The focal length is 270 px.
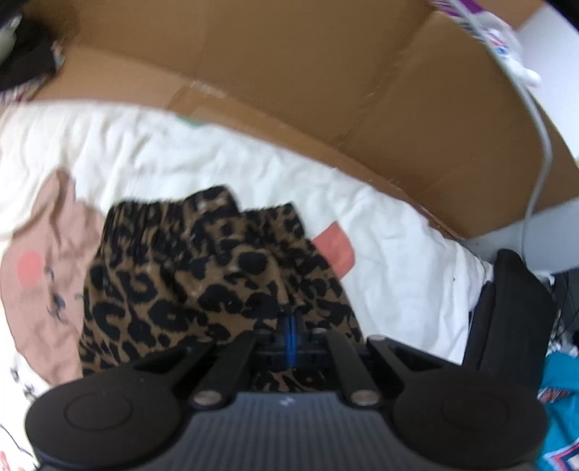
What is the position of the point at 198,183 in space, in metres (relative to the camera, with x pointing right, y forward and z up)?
(-0.086, 0.241, 0.068)

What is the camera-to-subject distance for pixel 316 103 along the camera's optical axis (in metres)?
0.26

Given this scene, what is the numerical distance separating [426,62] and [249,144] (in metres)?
0.20

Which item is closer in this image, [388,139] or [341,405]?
[341,405]

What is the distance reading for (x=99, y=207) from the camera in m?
0.21

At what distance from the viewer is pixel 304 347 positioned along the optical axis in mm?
102

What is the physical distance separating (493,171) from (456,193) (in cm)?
6.6

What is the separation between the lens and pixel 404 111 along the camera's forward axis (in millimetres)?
217

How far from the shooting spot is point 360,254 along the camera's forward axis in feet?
0.87

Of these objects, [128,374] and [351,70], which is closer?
[128,374]

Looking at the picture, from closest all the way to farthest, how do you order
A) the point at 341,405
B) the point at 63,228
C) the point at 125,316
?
the point at 341,405 → the point at 125,316 → the point at 63,228

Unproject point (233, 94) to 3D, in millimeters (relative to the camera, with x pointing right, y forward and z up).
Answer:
(-69, 293, 206)

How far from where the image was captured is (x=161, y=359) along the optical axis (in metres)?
0.08

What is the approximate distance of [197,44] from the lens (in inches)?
9.33

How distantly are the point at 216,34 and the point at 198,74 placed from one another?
75 mm

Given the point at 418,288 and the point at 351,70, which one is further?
the point at 418,288

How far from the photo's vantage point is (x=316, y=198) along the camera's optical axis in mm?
269

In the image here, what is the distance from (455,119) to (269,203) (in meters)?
0.20

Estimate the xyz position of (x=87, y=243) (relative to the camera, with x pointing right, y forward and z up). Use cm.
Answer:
(-18.6, 19.7, 1.0)

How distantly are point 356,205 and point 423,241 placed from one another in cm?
8.8

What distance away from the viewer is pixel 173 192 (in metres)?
0.23

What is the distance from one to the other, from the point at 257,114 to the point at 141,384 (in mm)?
321

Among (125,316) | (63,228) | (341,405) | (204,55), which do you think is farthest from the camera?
(204,55)
